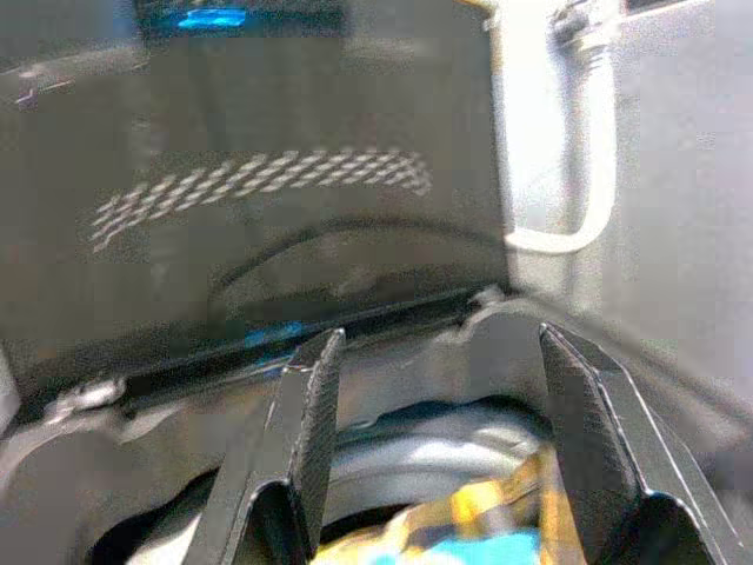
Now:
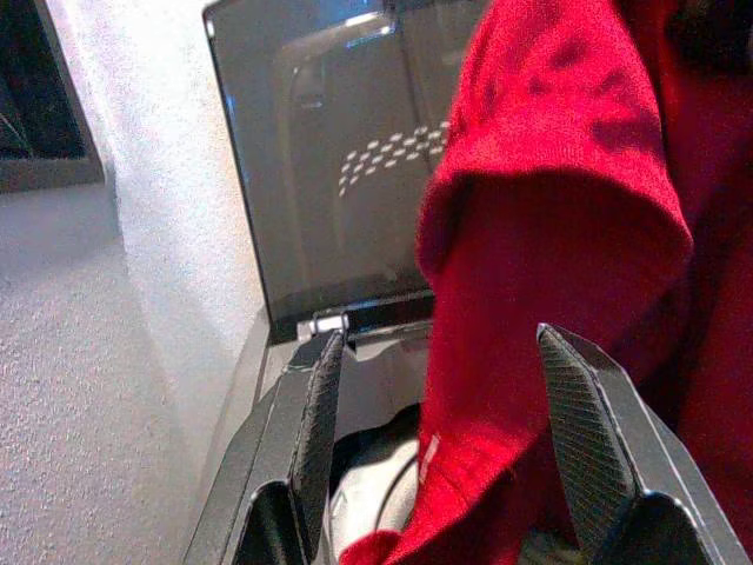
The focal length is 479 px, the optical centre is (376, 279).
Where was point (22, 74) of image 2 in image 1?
out of view
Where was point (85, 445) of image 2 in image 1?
out of view
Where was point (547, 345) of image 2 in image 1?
on the gripper
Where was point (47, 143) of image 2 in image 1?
out of view
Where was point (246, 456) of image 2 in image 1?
on the gripper
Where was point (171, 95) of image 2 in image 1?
out of view
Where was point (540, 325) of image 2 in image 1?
on the gripper
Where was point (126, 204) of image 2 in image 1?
out of view
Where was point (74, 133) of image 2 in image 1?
out of view
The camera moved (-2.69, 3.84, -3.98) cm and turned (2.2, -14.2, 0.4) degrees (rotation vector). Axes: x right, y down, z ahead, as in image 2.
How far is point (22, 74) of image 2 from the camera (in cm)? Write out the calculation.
Match in image 1: out of view, so can't triangulate
Depth by eye ~ 48.0 cm
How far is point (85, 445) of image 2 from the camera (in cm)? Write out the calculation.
Match in image 1: out of view, so can't triangulate
Depth by eye ~ 41.6 cm
